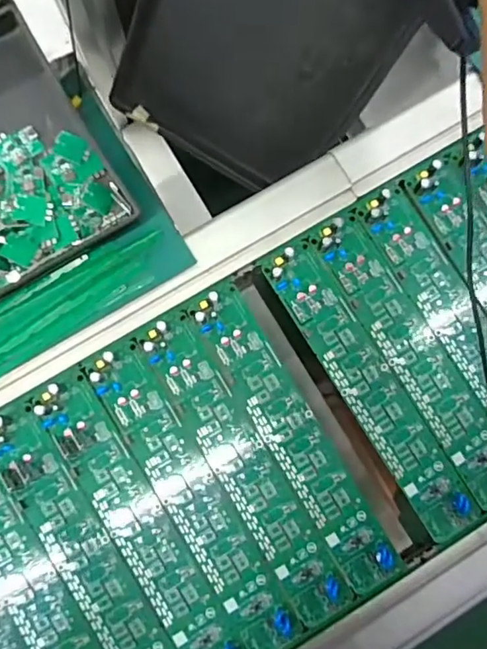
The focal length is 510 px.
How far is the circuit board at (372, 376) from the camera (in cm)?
42.1
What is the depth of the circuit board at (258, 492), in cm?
41.7
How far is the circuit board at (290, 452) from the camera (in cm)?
41.6
